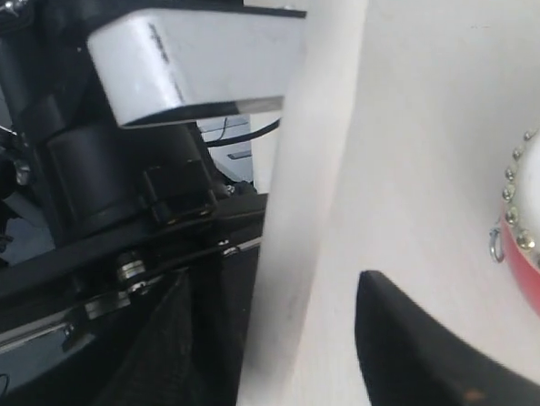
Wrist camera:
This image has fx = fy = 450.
Seen from the camera, the spot at (387, 101) lies at a depth of 45 centimetres.
The camera depth at the spot at (139, 390) is 8 centimetres.
Of the spot at (500, 25) and the spot at (482, 177), the shallower in depth is the spot at (482, 177).
In camera coordinates, the spot at (458, 314) has a depth of 31 centimetres.
Looking through the camera, the spot at (481, 377) is about 7 centimetres away.
The z-distance from the camera to the spot at (123, 217) is 13 centimetres.
